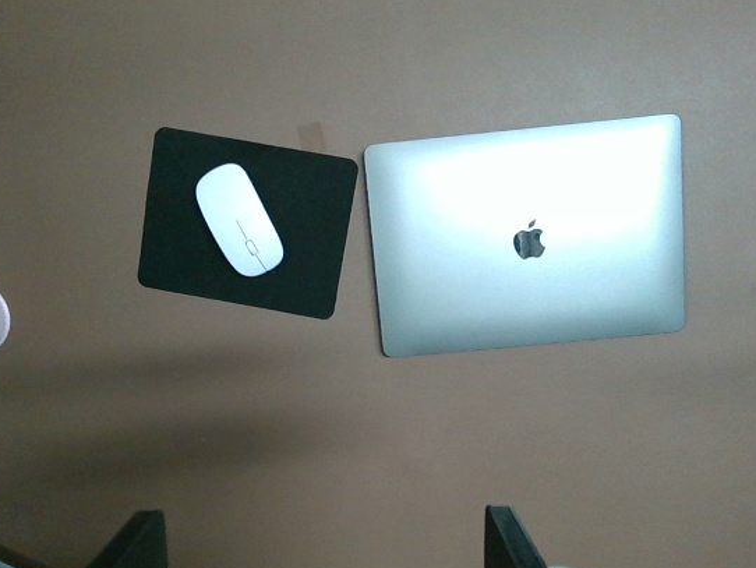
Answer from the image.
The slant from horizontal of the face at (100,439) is 0 degrees.
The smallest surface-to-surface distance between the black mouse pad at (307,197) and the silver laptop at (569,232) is 1.0 centimeters.
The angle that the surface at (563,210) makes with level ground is 1 degree.
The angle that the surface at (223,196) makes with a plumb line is 80 degrees.
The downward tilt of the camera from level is 85 degrees.
